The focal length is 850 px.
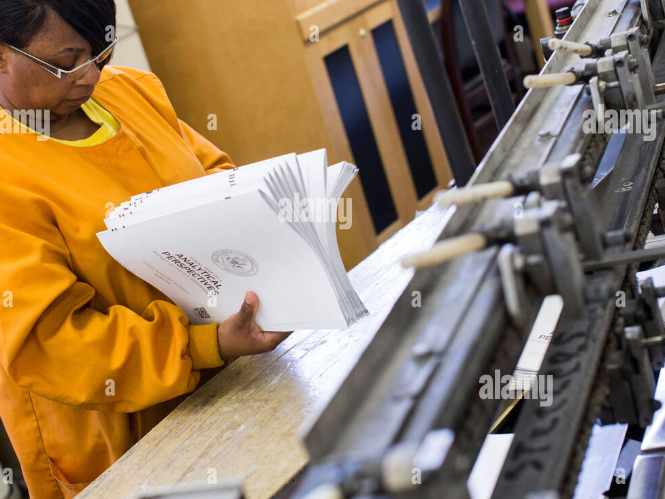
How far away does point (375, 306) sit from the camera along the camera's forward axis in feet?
5.53

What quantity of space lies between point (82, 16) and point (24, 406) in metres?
0.70

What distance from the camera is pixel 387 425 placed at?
0.78m

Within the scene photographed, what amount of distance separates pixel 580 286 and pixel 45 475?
3.63ft

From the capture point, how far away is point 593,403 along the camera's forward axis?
0.99 m

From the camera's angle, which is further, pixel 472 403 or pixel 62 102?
pixel 62 102

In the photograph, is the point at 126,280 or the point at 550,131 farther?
the point at 126,280

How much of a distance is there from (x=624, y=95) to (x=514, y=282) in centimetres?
63

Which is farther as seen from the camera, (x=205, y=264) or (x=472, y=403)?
(x=205, y=264)

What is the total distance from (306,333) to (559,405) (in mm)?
776

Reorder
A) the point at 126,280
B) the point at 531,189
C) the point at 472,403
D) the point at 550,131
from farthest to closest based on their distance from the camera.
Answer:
the point at 126,280 > the point at 550,131 > the point at 531,189 > the point at 472,403

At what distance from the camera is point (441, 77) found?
2.74 meters

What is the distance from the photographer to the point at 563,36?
1769 millimetres

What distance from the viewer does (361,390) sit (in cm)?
85

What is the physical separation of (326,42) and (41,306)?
7.78 ft

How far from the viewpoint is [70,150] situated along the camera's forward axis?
1517 millimetres

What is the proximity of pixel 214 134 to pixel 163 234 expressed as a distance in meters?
2.35

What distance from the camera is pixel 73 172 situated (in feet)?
4.90

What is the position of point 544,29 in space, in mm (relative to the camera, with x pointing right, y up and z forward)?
(1109, 1149, 4472)

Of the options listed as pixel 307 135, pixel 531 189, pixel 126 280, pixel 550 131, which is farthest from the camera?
pixel 307 135

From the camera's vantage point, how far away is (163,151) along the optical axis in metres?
1.67

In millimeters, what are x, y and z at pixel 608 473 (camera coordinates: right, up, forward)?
(409, -332, 1277)

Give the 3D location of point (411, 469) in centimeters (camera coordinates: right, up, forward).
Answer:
(6, -18, 70)
